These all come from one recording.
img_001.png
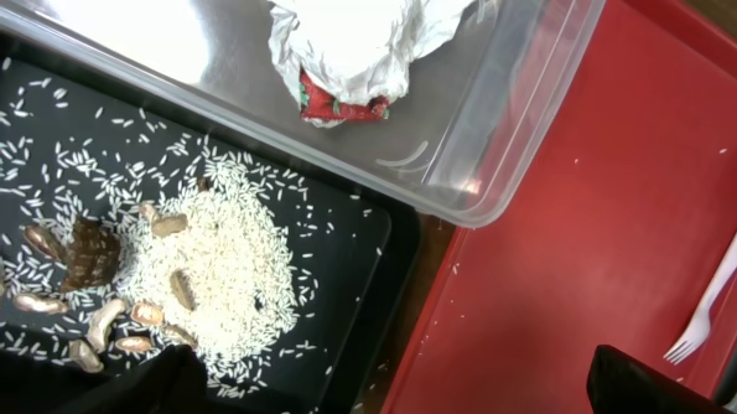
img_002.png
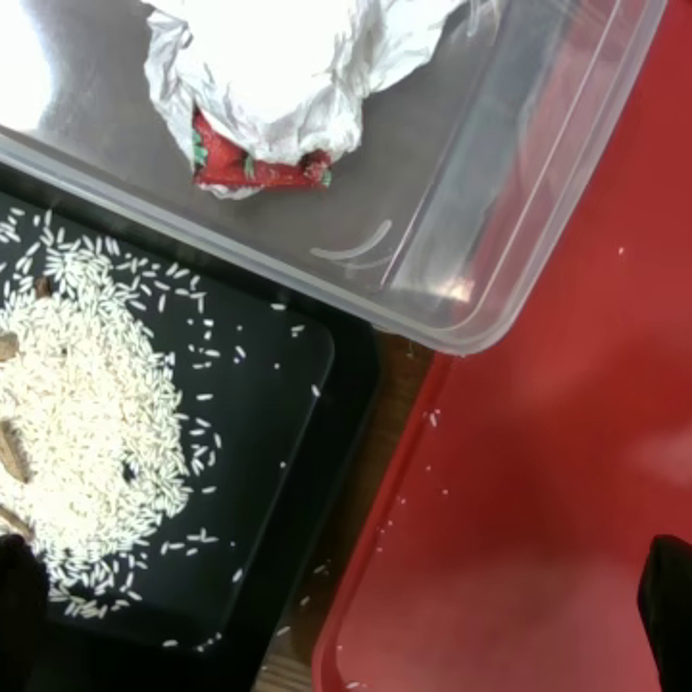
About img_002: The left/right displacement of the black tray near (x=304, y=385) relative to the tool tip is 1.7cm to the left.
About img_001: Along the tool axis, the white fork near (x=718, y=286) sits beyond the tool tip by 23.0cm.
